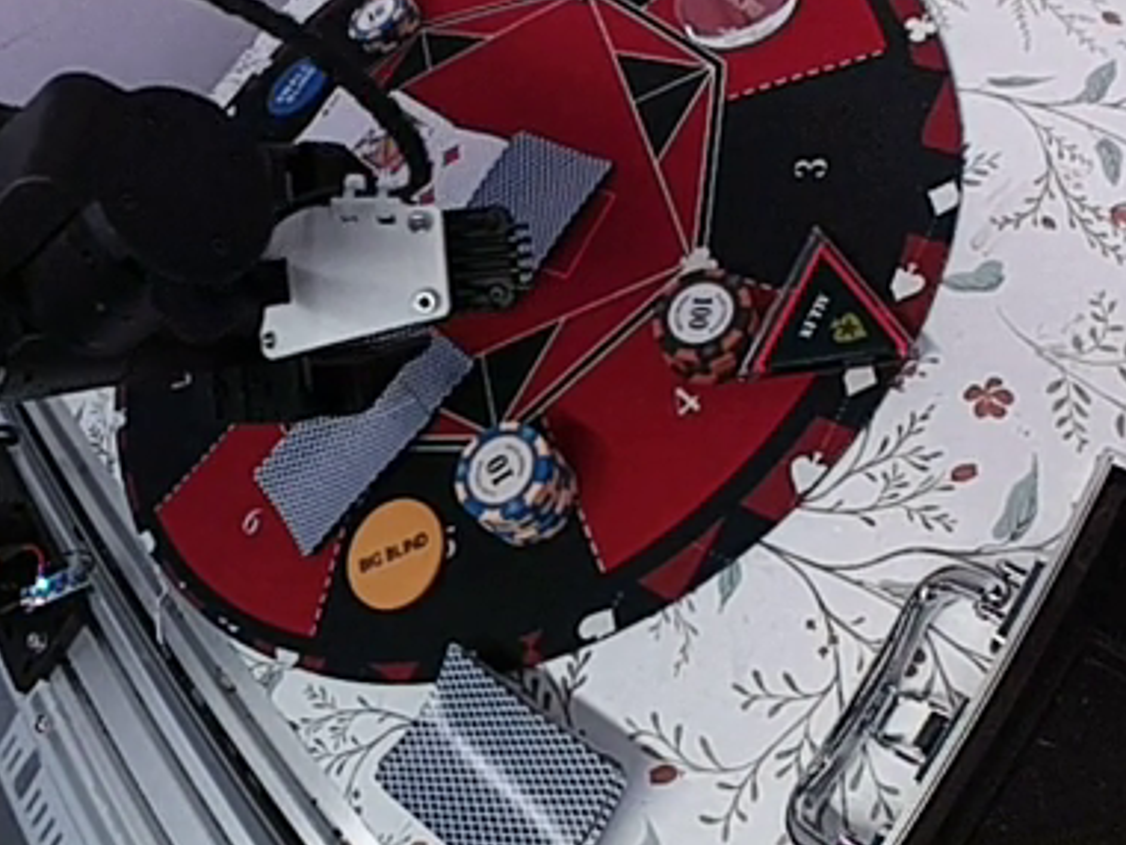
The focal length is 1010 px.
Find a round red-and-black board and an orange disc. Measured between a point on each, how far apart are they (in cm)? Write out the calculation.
Round red-and-black board: pixel (790, 155), depth ≈ 38.9 cm
Orange disc: pixel (394, 556), depth ≈ 42.5 cm
Offset in the image plane ≈ 23.6 cm
Depth offset = 42.5 − 38.9 = 3.6 cm
Distance = √(offset in the image plane² + depth offset²) = √(23.6² + 3.6²) = 23.9 cm
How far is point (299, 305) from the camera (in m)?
0.34
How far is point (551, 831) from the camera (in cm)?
33.8
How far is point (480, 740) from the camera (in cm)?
36.3
